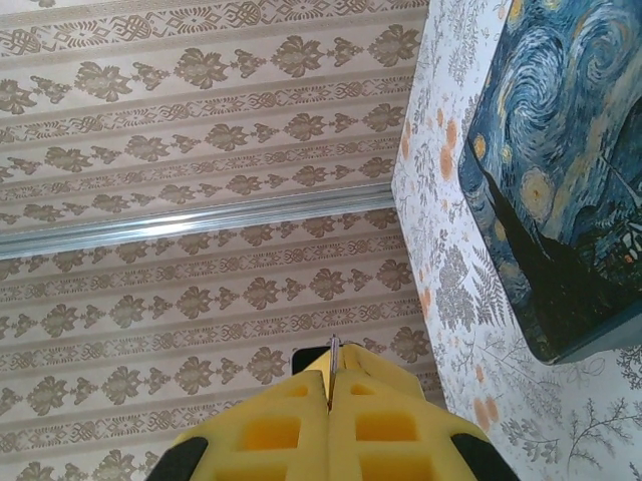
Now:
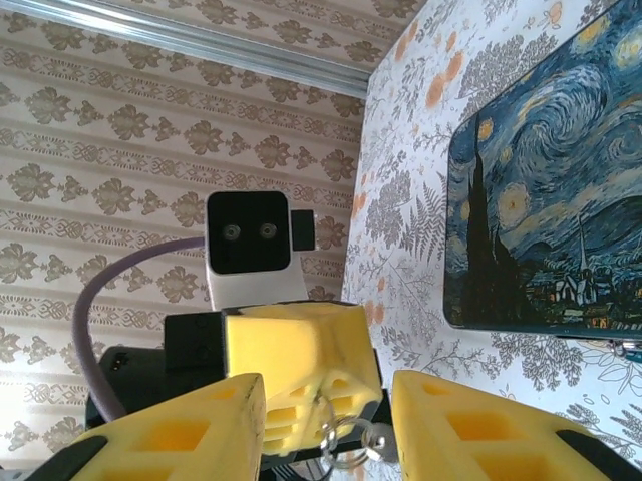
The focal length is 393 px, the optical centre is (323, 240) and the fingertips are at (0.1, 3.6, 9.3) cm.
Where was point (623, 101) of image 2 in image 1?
[574, 30]
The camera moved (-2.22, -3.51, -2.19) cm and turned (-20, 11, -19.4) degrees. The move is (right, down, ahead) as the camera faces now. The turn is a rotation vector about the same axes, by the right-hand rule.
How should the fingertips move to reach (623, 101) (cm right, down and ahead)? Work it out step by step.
Same point in image 1: (574, 30)
Lens distortion: small
With the camera's turn undone = (574, 30) rotated by (20, -11, 19.4) degrees = (605, -40)
Parallax in y = -40 − 101 = -141 px
Pixels from centre = -40 − 240 = -280 px
Depth = (focal length × move down − pixels from centre × move ahead) ÷ parallax = (393 × (-3.51) − (-280) × (-2.19)) ÷ (-141) = (-1379.43 − 613.2) ÷ (-141) = -1992.63 ÷ (-141) = 14.1 cm
Right of the camera = (x − centre x) × depth ÷ focal length = (623 − 323) × 14.1 ÷ 393 = 10.8 cm
Down from the camera = (y − centre y) × depth ÷ focal length = (101 − 240) × 14.1 ÷ 393 = -5.0 cm
Offset = (right, down, depth) − fingertips = (10.8, -5.0, 14.1) − (0.1, 3.6, 9.3) = (10.7, -8.6, 4.8) cm
Between the fingers? no
